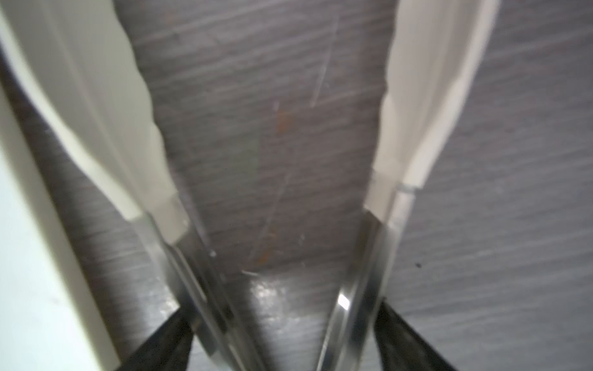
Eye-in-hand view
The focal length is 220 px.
**Determine the additional camera distance of the point at (538, 272) over the point at (110, 37). (Unit: centimetres) Roughly is fine. Number only.**
3

**How far into the scene is the point at (324, 150), counting from the camera? (Unit: centimetres) Roughly is fine. Number only.**
8

**Please verify whether the lens is less than 15 centimetres from the point at (221, 88). (yes/no)**
yes

**how far is it the point at (538, 272) to the point at (333, 148)
(Unit: centimetres) Roughly is fine. Number only.**
10

**Guess how far the point at (276, 236) is from the lens. (Unit: centimetres) Roughly is fine. Number only.**
9

**At what distance from the camera does the point at (333, 148) appear? (Unit: centimetres) Roughly is fine. Number only.**
8

